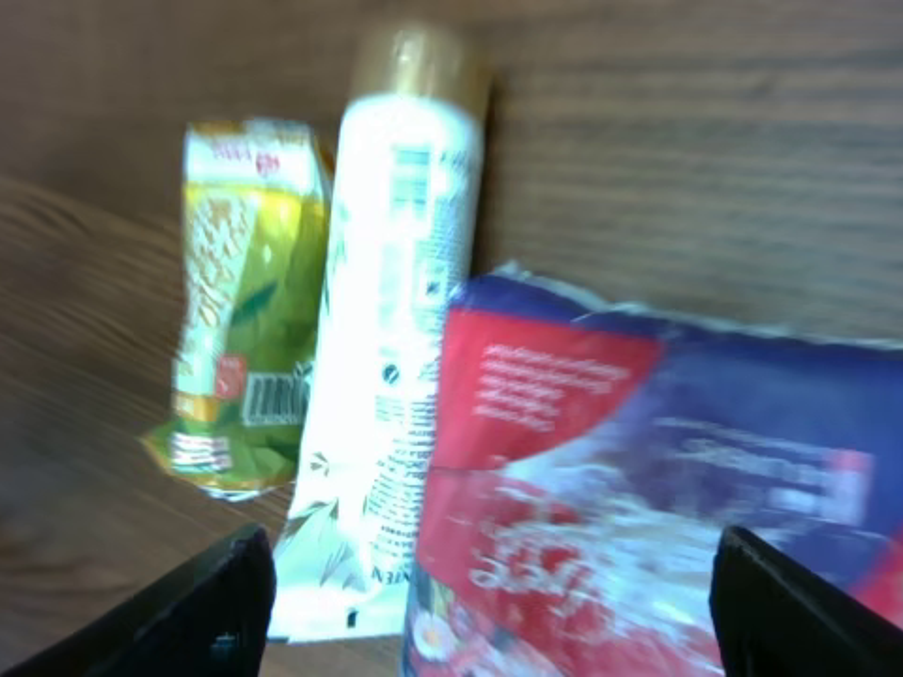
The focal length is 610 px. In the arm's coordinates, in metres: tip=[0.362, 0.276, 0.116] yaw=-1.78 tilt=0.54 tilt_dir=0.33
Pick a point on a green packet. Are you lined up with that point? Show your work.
Green packet: pixel (251, 322)
Spot straight below the gripper: (562, 481)
Gap right in the picture ≈ -0.112 m
Gap up in the picture ≈ 0.042 m
Picture right, in the arm's axes = (cos(yaw), sin(yaw)) = (cos(-1.78), sin(-1.78)) = (-0.208, -0.978)
Picture up, in the arm's axes = (-sin(yaw), cos(yaw)) = (0.978, -0.208)
Move = gap right × picture right + gap up × picture up = -0.112 × (-0.208, -0.978) + 0.042 × (0.978, -0.208) = (0.064, 0.101) m
Goal = tip + move = (0.362, 0.276) + (0.064, 0.101) = (0.426, 0.377) m
Distance to move = √(0.064² + 0.101²) = 0.120 m
Lined up (within 0.02 m)? 0.120 ≥ 0.02, so no
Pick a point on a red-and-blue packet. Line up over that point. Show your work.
Red-and-blue packet: pixel (683, 478)
Spot straight below the gripper: (562, 481)
Gap right in the picture ≈ 0.029 m
Gap up in the picture ≈ 0.003 m
Picture right, in the arm's axes = (cos(yaw), sin(yaw)) = (cos(-1.78), sin(-1.78)) = (-0.208, -0.978)
Picture up, in the arm's axes = (-sin(yaw), cos(yaw)) = (0.978, -0.208)
Move = gap right × picture right + gap up × picture up = 0.029 × (-0.208, -0.978) + 0.003 × (0.978, -0.208) = (-0.003, -0.029) m
Goal = tip + move = (0.362, 0.276) + (-0.003, -0.029) = (0.359, 0.247) m
Distance to move = √((-0.003)² + (-0.029)²) = 0.029 m
Lined up before the move (within 0.02 m)? 0.029 ≥ 0.02, so no
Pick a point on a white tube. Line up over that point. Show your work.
White tube: pixel (379, 358)
Spot straight below the gripper: (562, 481)
Gap right in the picture ≈ -0.062 m
Gap up in the picture ≈ 0.030 m
Picture right, in the arm's axes = (cos(yaw), sin(yaw)) = (cos(-1.78), sin(-1.78)) = (-0.208, -0.978)
Picture up, in the arm's axes = (-sin(yaw), cos(yaw)) = (0.978, -0.208)
Move = gap right × picture right + gap up × picture up = -0.062 × (-0.208, -0.978) + 0.030 × (0.978, -0.208) = (0.042, 0.054) m
Goal = tip + move = (0.362, 0.276) + (0.042, 0.054) = (0.404, 0.330) m
Distance to move = √(0.042² + 0.054²) = 0.068 m
Lined up before the move (within 0.02 m)? 0.068 ≥ 0.02, so no
